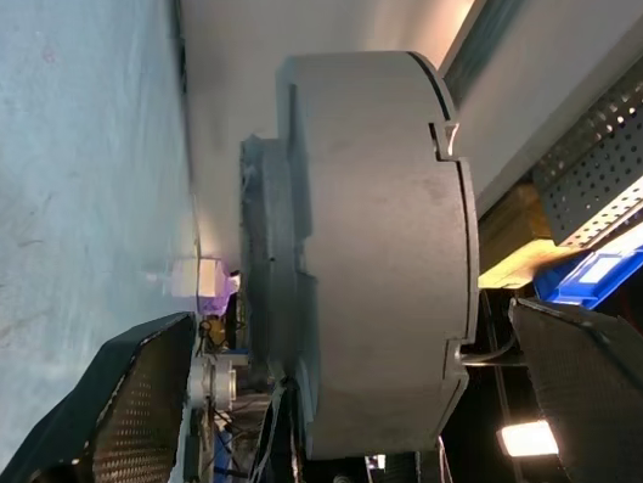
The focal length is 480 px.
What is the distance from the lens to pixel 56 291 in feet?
0.81

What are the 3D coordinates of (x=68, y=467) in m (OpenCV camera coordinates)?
(-0.032, 0.028, 0.058)

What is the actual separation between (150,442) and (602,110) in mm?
877

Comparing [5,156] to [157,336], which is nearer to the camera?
[157,336]

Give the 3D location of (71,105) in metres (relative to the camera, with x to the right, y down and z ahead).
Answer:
(-0.144, -0.078, 0.271)

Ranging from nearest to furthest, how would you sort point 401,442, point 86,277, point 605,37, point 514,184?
1. point 401,442
2. point 86,277
3. point 605,37
4. point 514,184

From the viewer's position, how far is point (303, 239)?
0.272 feet

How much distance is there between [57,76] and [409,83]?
0.755 feet

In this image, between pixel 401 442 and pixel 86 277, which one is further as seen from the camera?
pixel 86 277

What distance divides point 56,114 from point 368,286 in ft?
0.78

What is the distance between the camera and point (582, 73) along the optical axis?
0.70 metres

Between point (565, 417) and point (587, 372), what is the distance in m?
0.01

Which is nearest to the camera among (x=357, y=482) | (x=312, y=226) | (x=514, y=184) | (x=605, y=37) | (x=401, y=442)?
(x=312, y=226)

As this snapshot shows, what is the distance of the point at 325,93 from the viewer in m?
0.09

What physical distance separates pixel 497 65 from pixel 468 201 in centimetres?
83.4

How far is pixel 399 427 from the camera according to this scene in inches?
3.74

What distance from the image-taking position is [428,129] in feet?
0.29

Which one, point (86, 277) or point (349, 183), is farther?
point (86, 277)

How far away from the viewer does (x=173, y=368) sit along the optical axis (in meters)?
0.09

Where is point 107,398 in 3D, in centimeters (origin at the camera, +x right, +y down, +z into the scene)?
(-3.1, 2.3, 6.7)

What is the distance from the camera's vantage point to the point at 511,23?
2.530 feet

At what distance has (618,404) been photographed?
72 mm

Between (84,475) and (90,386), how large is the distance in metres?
0.01
